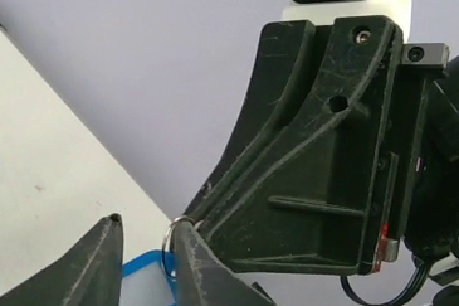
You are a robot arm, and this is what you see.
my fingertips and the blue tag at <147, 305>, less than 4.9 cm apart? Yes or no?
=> yes
